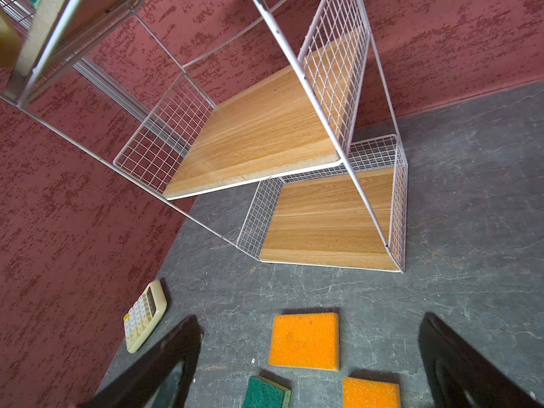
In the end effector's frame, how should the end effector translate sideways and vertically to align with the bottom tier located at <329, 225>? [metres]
0.051 metres to the right and 0.159 metres down.
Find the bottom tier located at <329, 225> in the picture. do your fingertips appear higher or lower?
Lower.
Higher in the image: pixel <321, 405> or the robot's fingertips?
The robot's fingertips.
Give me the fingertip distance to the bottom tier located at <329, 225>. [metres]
0.357 metres.
